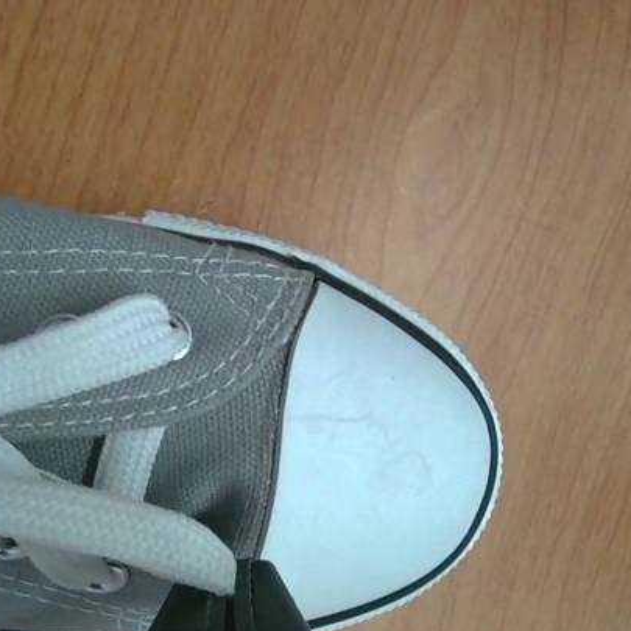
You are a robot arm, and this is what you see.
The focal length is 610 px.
white toe cap (x, y)	388,452
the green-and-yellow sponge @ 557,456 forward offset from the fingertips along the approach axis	Not in view.
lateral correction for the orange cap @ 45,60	Orange cap not found.
